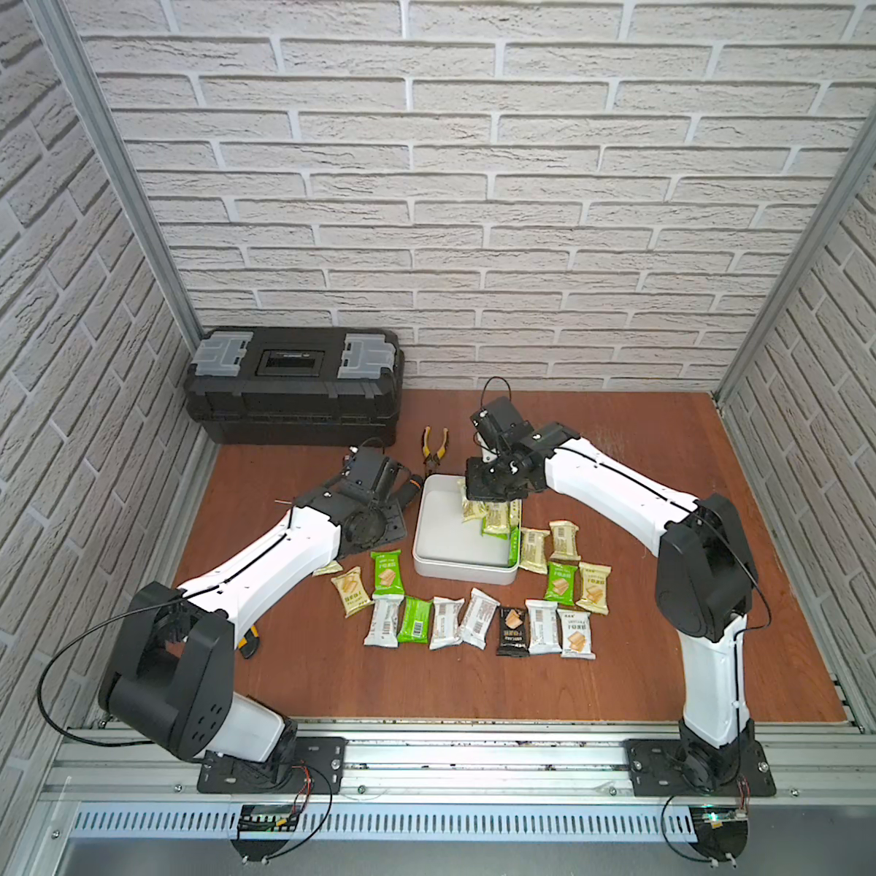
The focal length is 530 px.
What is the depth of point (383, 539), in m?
0.792
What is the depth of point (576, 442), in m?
0.668
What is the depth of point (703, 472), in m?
1.093
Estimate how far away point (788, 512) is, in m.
1.042
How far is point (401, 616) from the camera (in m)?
0.888
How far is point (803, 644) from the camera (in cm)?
87.7
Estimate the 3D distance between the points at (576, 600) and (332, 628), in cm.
41.7
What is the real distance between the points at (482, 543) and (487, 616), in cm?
14.3
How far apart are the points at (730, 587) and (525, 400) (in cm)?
73.2
